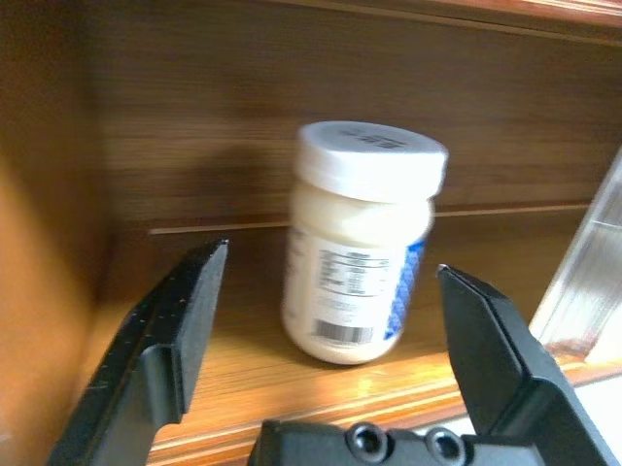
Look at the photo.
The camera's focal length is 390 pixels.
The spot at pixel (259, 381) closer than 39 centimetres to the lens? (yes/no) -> Yes.
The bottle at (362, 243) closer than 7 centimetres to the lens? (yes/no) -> No.
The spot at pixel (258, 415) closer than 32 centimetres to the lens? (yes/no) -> Yes.
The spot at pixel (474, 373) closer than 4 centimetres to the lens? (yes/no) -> No.
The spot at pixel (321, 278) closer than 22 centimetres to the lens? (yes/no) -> Yes.
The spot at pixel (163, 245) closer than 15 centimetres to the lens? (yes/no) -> No.
